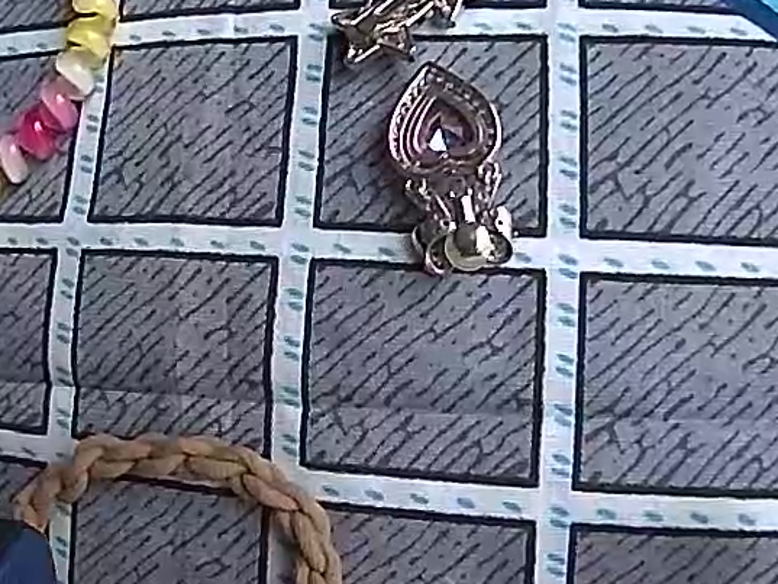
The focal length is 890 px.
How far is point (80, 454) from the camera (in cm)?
14.1
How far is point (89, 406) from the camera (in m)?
0.149
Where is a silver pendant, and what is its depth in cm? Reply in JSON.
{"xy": [444, 135], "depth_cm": 14.1}
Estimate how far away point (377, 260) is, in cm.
14.3
